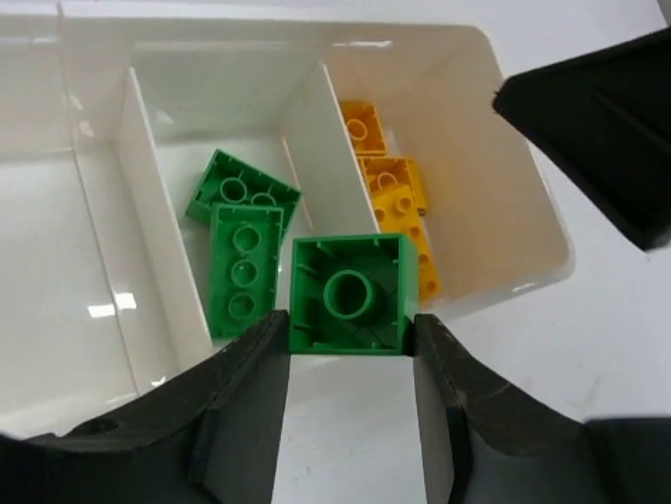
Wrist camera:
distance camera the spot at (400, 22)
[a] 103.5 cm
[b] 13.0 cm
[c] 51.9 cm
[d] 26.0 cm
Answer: [d]
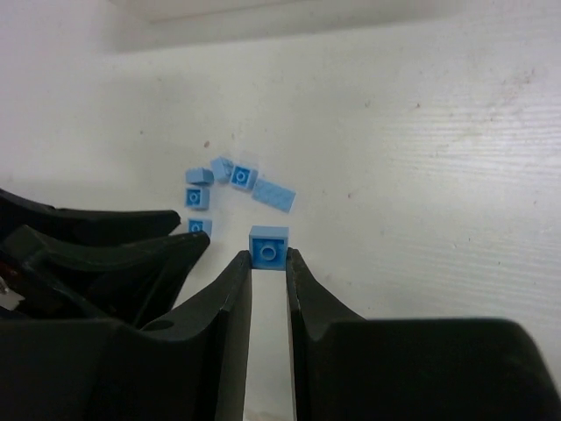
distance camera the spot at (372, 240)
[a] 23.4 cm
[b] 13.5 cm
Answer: [a]
